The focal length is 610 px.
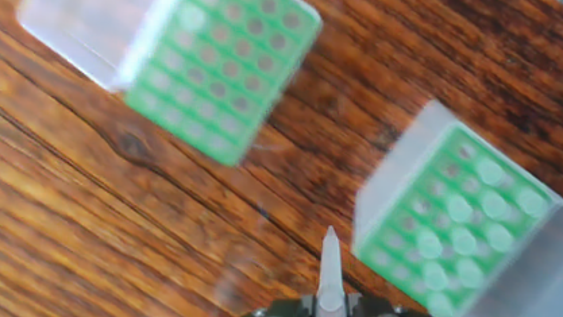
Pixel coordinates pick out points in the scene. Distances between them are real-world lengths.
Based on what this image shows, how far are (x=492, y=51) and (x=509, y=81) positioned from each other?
32 mm

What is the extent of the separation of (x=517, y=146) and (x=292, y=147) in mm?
208

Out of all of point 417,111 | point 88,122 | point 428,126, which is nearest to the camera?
point 428,126

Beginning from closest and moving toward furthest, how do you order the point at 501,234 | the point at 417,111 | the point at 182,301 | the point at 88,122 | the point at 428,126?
the point at 501,234, the point at 428,126, the point at 417,111, the point at 88,122, the point at 182,301

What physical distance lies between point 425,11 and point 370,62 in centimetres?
6.6

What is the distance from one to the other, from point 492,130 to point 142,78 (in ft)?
1.019

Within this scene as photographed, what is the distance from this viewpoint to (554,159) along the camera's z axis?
1.781 ft

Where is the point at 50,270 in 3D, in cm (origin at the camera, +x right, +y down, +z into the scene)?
(-22.3, 10.8, 62.6)

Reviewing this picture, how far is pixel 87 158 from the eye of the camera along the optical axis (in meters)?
0.591

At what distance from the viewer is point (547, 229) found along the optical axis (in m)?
0.558

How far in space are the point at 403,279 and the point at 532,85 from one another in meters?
0.221

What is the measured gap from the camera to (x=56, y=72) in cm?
57.1

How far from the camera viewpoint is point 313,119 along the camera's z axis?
0.557 metres

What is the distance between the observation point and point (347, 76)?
0.544m

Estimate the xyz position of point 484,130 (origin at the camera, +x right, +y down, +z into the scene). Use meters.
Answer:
(0.185, -0.026, 0.543)

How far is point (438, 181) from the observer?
424 mm

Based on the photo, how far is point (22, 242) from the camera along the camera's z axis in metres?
0.621

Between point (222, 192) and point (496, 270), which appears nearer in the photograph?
point (496, 270)

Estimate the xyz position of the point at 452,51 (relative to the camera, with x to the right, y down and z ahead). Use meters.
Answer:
(0.152, -0.095, 0.527)

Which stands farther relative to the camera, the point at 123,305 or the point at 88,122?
the point at 123,305

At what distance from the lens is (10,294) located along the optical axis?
2.090 ft

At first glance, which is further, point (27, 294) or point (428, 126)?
point (27, 294)

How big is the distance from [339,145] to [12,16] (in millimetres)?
310
